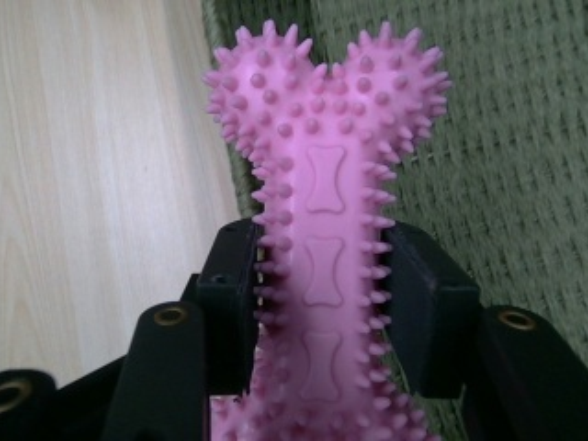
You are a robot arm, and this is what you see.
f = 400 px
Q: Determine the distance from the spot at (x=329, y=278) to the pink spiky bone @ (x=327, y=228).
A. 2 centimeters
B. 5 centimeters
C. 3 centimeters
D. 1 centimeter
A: D
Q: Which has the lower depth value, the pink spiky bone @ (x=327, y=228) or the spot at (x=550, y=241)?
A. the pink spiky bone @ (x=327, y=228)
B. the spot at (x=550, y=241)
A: A
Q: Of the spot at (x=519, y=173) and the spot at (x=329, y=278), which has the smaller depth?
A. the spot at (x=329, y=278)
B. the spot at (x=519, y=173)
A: A
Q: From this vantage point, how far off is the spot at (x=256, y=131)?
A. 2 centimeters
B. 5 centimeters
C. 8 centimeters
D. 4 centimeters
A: C
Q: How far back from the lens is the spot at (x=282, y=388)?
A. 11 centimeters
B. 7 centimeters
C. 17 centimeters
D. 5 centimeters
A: B
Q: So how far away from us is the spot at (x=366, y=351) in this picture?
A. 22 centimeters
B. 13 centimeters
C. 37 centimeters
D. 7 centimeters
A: D
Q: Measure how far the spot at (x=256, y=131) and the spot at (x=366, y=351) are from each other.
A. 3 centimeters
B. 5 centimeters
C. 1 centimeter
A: B
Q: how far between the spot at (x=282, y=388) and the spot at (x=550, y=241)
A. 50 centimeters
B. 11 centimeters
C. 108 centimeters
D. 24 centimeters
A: D
